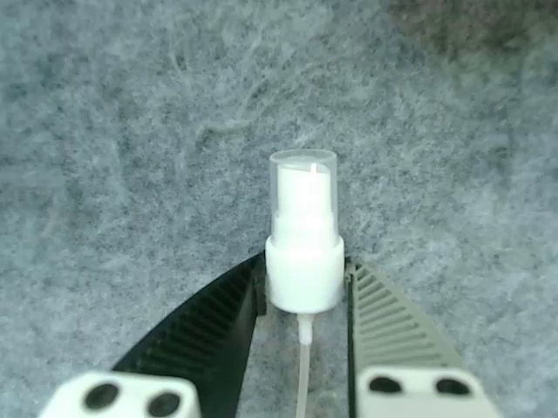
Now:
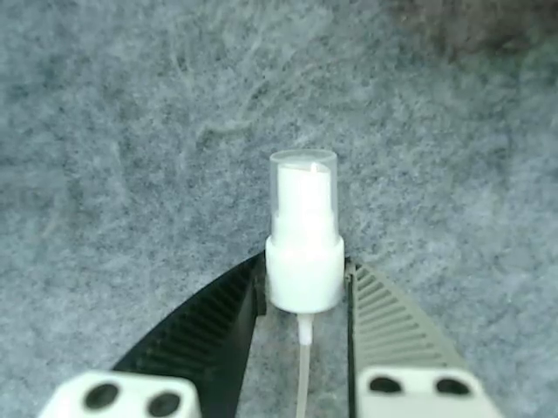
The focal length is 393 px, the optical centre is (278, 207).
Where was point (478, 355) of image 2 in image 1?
[477, 354]
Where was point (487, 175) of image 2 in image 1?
[488, 174]
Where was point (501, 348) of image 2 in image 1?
[501, 347]
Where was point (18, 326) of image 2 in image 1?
[18, 326]
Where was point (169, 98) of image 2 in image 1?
[168, 97]
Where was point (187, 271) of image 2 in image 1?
[187, 270]
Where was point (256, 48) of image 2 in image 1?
[256, 47]
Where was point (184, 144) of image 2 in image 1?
[183, 143]
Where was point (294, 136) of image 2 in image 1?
[294, 135]
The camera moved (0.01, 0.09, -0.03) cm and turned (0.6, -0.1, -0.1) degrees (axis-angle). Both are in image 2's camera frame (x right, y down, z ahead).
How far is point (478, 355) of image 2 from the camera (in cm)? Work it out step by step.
Match in image 1: (477, 354)
Lens distortion: small
Corrected for the turn = (477, 354) rotated by (-0.6, 0.1, 0.1) degrees = (478, 359)
Parallax in y = 359 - 355 = 4 px, too small to triangulate
Estimated depth ≈ 12.0 cm
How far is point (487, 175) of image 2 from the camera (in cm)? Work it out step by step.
Match in image 1: (488, 174)
Lens distortion: small
Corrected for the turn = (488, 174) rotated by (-0.6, 0.1, 0.1) degrees = (489, 178)
Parallax in y = 178 - 175 = 3 px, too small to triangulate
Estimated depth ≈ 10.1 cm
